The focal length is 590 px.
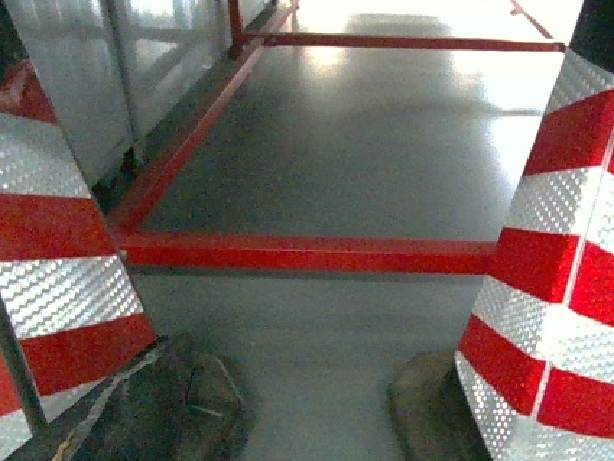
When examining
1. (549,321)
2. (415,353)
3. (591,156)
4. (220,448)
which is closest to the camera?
(591,156)

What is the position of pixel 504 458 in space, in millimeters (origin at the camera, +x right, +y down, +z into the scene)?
(204, 237, 581)

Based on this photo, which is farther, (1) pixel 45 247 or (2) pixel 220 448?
(2) pixel 220 448

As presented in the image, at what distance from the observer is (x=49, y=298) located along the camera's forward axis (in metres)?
0.516

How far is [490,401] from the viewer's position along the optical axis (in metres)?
0.616

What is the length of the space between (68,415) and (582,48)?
499mm

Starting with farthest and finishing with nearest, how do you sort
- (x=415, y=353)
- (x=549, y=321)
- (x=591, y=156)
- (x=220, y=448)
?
(x=415, y=353), (x=220, y=448), (x=549, y=321), (x=591, y=156)

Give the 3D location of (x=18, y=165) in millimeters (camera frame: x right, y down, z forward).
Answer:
(-221, -50, 483)

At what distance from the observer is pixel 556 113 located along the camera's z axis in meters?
0.503

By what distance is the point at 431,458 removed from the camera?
2.305 feet

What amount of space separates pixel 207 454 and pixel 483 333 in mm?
347

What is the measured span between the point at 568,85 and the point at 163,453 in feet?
1.611

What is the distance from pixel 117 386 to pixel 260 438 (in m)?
0.737

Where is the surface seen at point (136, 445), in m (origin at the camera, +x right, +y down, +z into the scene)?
(-0.023, 0.030, 0.085)

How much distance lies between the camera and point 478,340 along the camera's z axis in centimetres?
66.0

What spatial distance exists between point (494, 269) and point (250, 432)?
0.394 m

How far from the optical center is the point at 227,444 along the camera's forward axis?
72.8cm

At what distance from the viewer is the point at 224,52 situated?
2107mm

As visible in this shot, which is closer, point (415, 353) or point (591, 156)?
point (591, 156)

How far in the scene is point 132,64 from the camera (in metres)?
1.361

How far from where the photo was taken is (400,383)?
31.98 inches

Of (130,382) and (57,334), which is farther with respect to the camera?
(57,334)

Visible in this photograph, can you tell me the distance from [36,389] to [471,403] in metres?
0.446
